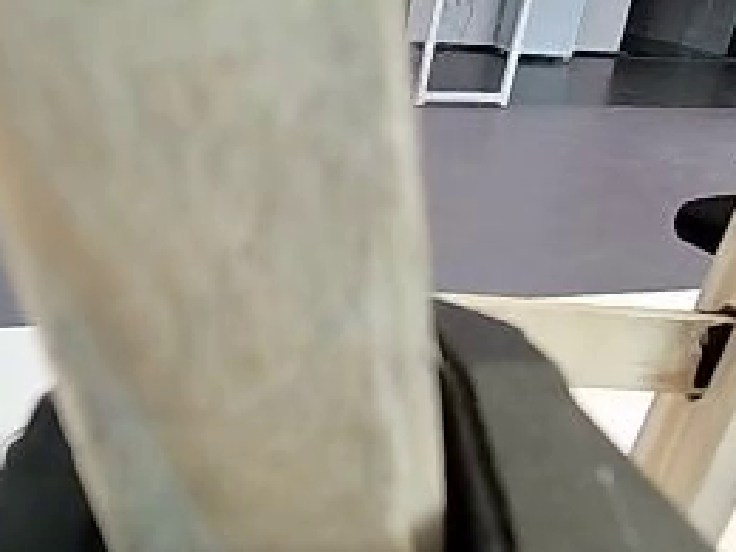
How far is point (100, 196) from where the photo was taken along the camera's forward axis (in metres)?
0.053

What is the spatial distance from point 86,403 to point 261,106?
0.075ft

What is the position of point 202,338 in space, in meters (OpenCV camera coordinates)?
(-0.011, 0.004, 0.055)

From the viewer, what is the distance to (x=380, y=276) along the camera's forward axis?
0.057 m

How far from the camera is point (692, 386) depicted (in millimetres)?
256

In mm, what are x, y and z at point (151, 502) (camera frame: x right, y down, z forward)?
(-15, 16, 57)

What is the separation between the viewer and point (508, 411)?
68 millimetres

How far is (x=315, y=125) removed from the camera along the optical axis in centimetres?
5.5

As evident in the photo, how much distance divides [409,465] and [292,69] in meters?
0.028

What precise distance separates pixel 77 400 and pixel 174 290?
0.033 ft

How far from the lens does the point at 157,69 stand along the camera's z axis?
5.3 centimetres

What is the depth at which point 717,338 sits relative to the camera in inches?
9.90

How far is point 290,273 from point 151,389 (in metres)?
0.012

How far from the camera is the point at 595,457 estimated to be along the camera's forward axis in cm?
6.5

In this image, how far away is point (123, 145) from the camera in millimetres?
53

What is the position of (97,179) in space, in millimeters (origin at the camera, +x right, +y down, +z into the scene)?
(-17, -6, 53)

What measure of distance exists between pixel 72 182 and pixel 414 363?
0.084 feet
